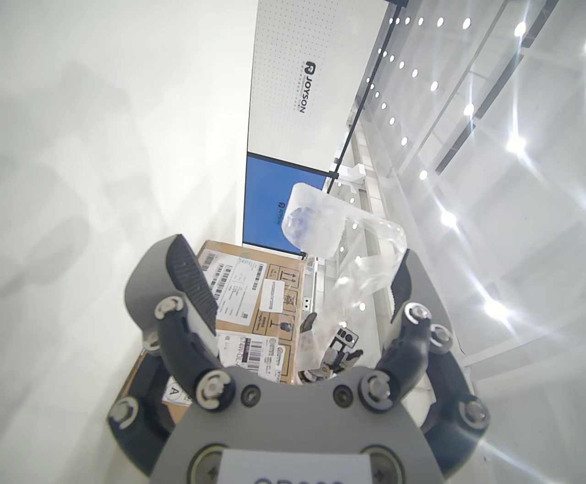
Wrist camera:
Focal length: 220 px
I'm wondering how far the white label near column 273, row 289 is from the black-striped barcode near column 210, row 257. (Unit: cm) 9.8 cm
